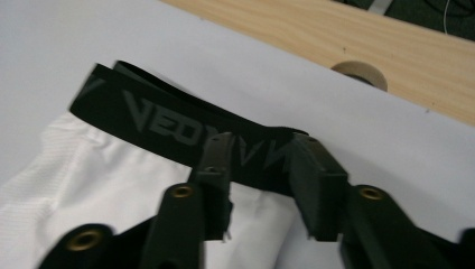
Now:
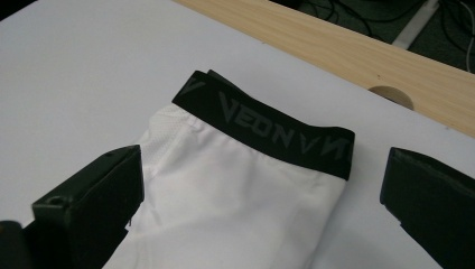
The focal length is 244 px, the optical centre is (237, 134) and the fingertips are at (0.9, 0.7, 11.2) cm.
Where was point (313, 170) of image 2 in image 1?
[254, 189]
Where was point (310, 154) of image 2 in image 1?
[251, 166]
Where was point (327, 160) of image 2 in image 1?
[271, 175]
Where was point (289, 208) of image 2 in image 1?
[230, 241]
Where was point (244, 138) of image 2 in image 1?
[165, 150]
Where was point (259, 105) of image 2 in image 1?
[182, 104]
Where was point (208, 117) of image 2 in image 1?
[113, 126]
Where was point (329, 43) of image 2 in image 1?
[285, 12]
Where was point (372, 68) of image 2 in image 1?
[337, 40]
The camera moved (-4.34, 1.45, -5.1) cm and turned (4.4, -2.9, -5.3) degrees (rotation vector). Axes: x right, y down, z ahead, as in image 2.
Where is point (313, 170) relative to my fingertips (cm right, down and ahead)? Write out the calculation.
Same point in image 1: (254, 189)
Lens distortion: small
Without the rotation = (254, 189) rotated by (-4.4, 2.9, 5.3) degrees = (261, 211)
Shift in x = 261 - 313 = -52 px
Pixels from centre = 261 - 237 = 24 px
Depth = (focal length · move right - pixels from centre · move ahead) / shift = (244 · (-4.34) - 24 · (-5.1)) / (-52) = (-1058.96 - (-122.4)) / (-52) = -936.56 / (-52) = 18.0 cm
Right of the camera = (x - centre x) · depth / focal length = (313 - 237) · 18.0 / 244 = 5.6 cm
Down from the camera = (y - centre y) · depth / focal length = (170 - 134) · 18.0 / 244 = 2.7 cm
From the fingertips = (right, down, depth) - fingertips = (5.6, 2.7, 18.0) - (0.9, 0.7, 11.2) = (4.7, 2.0, 6.8) cm
Would the fingertips close on that exact spot? no
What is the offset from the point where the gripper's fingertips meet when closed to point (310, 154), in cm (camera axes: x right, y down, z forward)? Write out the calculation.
Same point in image 1: (251, 166)
Lens distortion: small
Without the rotation = (251, 166) rotated by (-4.4, 2.9, 5.3) degrees = (260, 187)
Shift in x = 260 - 310 = -50 px
Pixels from centre = 260 - 237 = 23 px
Depth = (focal length · move right - pixels from centre · move ahead) / shift = (244 · (-4.34) - 23 · (-5.1)) / (-50) = (-1058.96 - (-117.3)) / (-50) = -941.66 / (-50) = 18.8 cm
Right of the camera = (x - centre x) · depth / focal length = (310 - 237) · 18.8 / 244 = 5.6 cm
Down from the camera = (y - centre y) · depth / focal length = (154 - 134) · 18.8 / 244 = 1.5 cm
From the fingertips = (right, down, depth) - fingertips = (5.6, 1.5, 18.8) - (0.9, 0.7, 11.2) = (4.7, 0.8, 7.6) cm
Would the fingertips close on that exact spot? no
